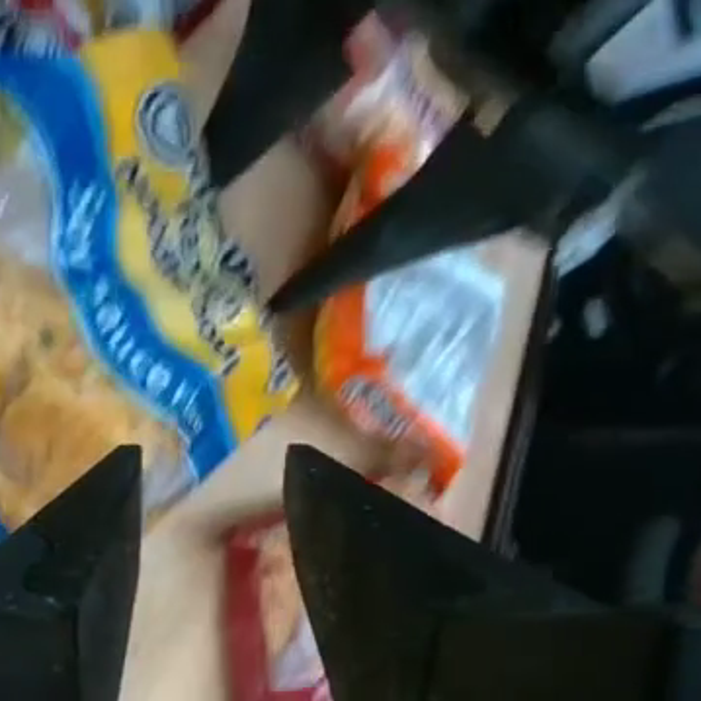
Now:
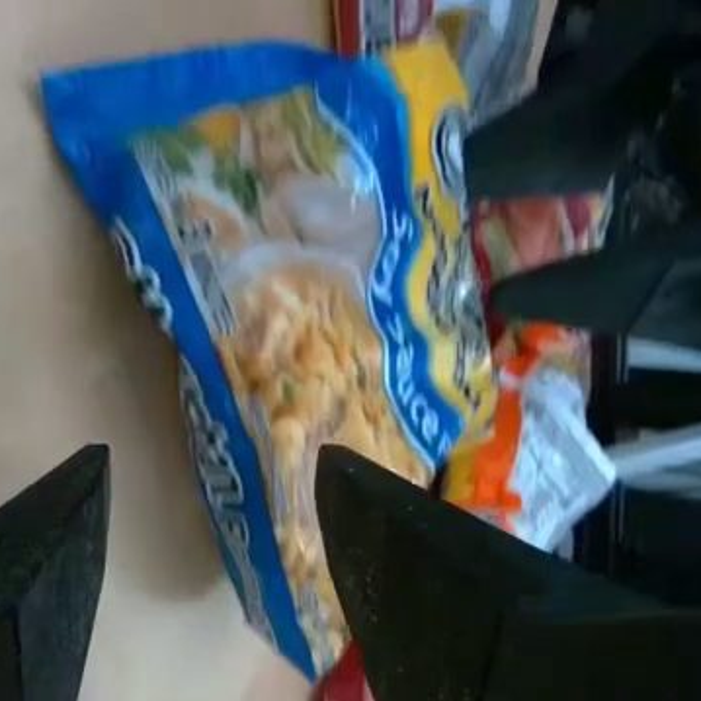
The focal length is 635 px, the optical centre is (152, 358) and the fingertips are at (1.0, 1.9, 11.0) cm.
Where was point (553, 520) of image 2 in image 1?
[440, 356]
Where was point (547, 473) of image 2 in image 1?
[420, 314]
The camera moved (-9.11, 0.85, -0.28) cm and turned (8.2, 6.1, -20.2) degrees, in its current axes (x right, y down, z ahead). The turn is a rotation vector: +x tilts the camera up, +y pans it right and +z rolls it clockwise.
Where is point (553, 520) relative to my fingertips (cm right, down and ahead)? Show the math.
In image 1: (440, 356)
Lens distortion: small
Corrected for the turn = (440, 356) rotated by (-8.2, -6.1, 20.2) degrees = (336, 530)
Shift in x = 336 - 553 = -217 px
Pixels from centre = 336 - 152 = 184 px
Depth = (focal length × move right - pixels from centre × move ahead) / shift = (635 × (-9.11) - 184 × (-0.28)) / (-217) = (-5784.85 - (-51.52)) / (-217) = -5733.33 / (-217) = 26.4 cm
Right of the camera ≈ 16.9 cm
Down from the camera ≈ 6.8 cm
From the fingertips = (right, down, depth) - fingertips = (16.9, 6.8, 26.4) - (1.0, 1.9, 11.0) = (15.9, 4.9, 15.4) cm
Is that point where the fingertips would close? no
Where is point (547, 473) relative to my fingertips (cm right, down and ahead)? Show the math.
In image 1: (420, 314)
Lens distortion: small
Corrected for the turn = (420, 314) rotated by (-8.2, -6.1, 20.2) degrees = (330, 484)
Shift in x = 330 - 547 = -217 px
Pixels from centre = 330 - 152 = 178 px
Depth = (focal length × move right - pixels from centre × move ahead) / shift = (635 × (-9.11) - 178 × (-0.28)) / (-217) = (-5784.85 - (-49.84)) / (-217) = -5735.01 / (-217) = 26.4 cm
Right of the camera ≈ 16.7 cm
Down from the camera ≈ 4.8 cm
From the fingertips = (right, down, depth) - fingertips = (16.7, 4.8, 26.4) - (1.0, 1.9, 11.0) = (15.7, 2.9, 15.4) cm
Is that point where the fingertips would close? no
